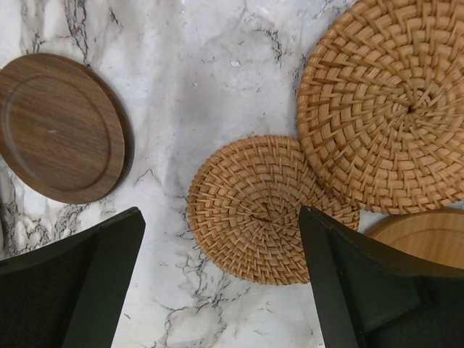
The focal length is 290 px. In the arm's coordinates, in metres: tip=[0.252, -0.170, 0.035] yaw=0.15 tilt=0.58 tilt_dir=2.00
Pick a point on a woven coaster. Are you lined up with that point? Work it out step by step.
Woven coaster: pixel (249, 192)
Spot straight below the gripper: (225, 203)
Gap right in the picture ≈ 0.012 m
Gap up in the picture ≈ 0.007 m
Picture right, in the arm's axes = (cos(yaw), sin(yaw)) = (cos(0.15), sin(0.15)) = (0.989, 0.149)
Picture up, in the arm's axes = (-sin(yaw), cos(yaw)) = (-0.149, 0.989)
Move = gap right * picture right + gap up * picture up = 0.012 * (0.989, 0.149) + 0.007 * (-0.149, 0.989) = (0.011, 0.009) m
New position = tip + move = (0.252, -0.170) + (0.011, 0.009) = (0.263, -0.161) m
Length of the move = sqrt(0.011^2 + 0.009^2) = 0.014 m
Lined up (within 0.02 m)? 0.014 < 0.02, so yes
